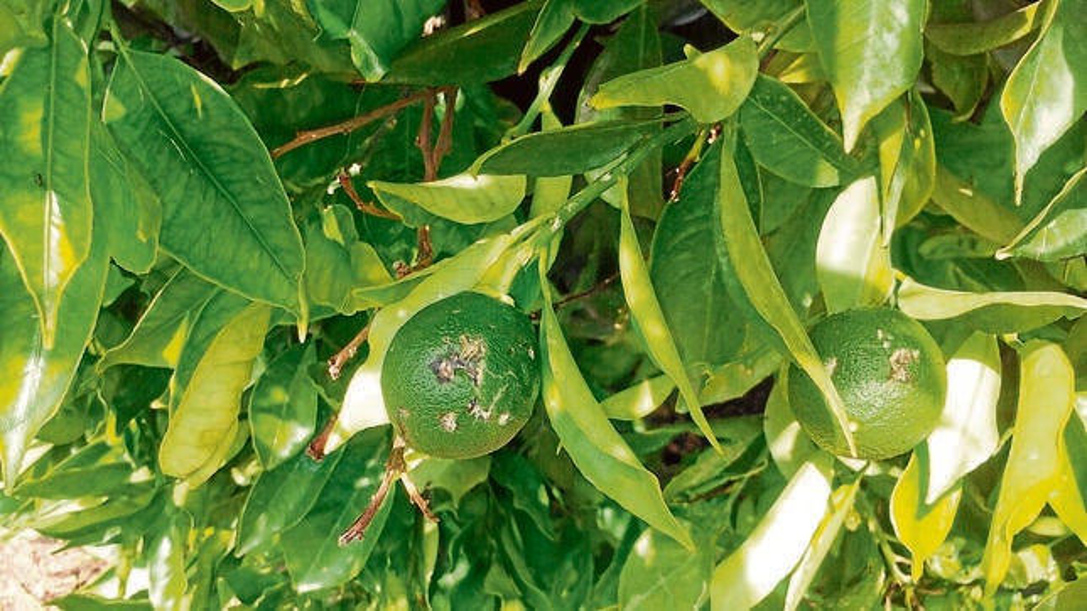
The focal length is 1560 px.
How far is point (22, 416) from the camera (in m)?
0.43
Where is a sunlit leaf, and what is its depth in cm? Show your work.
Position in the image: (208, 179)
Opposite edges: (127, 51), (299, 314)
Span in pixels = sqrt((299 - 127)^2 + (314 - 51)^2) = 314 px
Physical span: about 9.7 cm
Depth = focal length * physical span / span in pixels = 1560 * 9.7 / 314 = 48.2 cm
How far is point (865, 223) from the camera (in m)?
0.50
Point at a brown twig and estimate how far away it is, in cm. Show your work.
Position in the image: (348, 124)
Opposite edges: (272, 152), (431, 93)
Span in pixels = sqrt((431 - 272)^2 + (152 - 93)^2) = 170 px
Physical span: about 6.2 cm
Depth = focal length * physical span / span in pixels = 1560 * 6.2 / 170 = 56.9 cm
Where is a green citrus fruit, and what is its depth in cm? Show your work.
Position in the image: (461, 377)
Opposite edges: (414, 448), (508, 306)
Span in pixels = sqrt((508 - 414)^2 + (448 - 306)^2) = 170 px
Physical span: about 5.2 cm
Depth = focal length * physical span / span in pixels = 1560 * 5.2 / 170 = 47.7 cm
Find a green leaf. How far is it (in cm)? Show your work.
Position in the image: (768, 284)
Opposite edges: (728, 135), (849, 446)
Span in pixels = sqrt((849 - 728)^2 + (446 - 135)^2) = 334 px
Physical span: about 9.6 cm
Depth = focal length * physical span / span in pixels = 1560 * 9.6 / 334 = 44.8 cm
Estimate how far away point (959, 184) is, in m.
0.54
